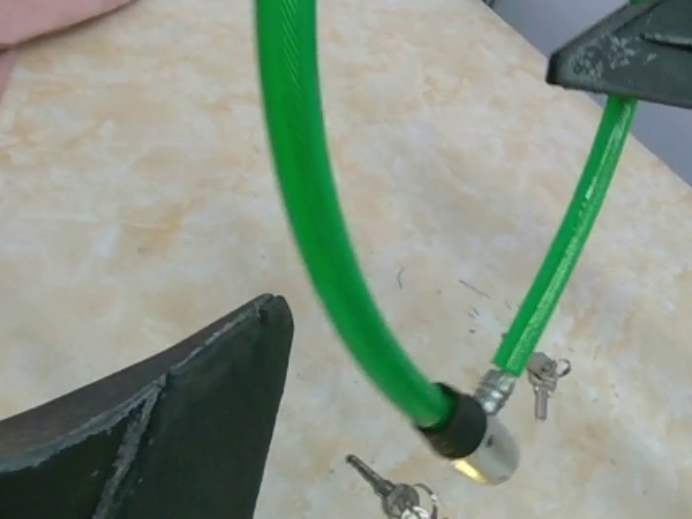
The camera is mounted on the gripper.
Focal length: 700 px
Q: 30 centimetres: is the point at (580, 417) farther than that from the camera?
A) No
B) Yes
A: B)
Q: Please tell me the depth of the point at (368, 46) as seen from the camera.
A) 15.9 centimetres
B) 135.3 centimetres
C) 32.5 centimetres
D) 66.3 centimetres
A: D)
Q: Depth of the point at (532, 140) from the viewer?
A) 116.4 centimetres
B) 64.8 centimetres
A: B)
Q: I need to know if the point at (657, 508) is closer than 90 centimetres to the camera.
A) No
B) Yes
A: B)
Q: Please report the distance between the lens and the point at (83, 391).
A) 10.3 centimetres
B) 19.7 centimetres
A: A)
